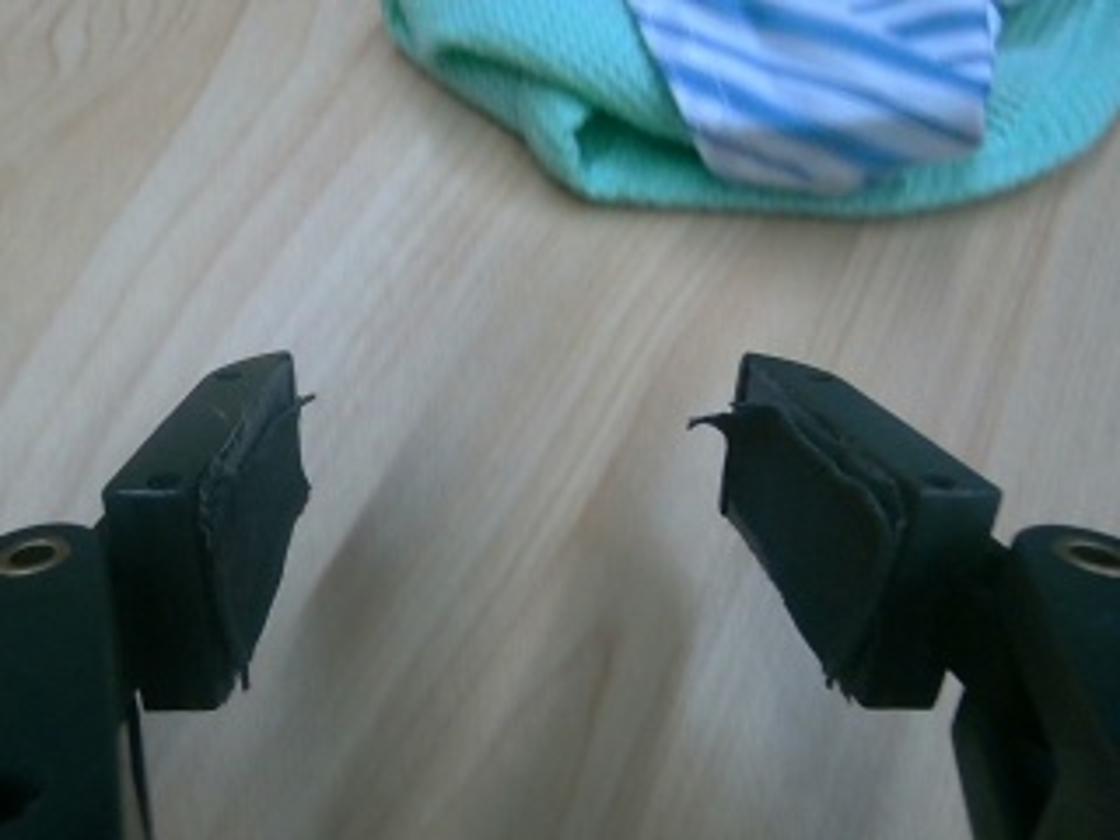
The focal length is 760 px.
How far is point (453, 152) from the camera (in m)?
0.152
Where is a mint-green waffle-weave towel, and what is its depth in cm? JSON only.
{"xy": [540, 61], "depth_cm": 13.5}
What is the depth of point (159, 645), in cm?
7.4
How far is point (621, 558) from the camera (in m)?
0.117
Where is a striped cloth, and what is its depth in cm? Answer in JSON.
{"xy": [831, 89], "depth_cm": 12.5}
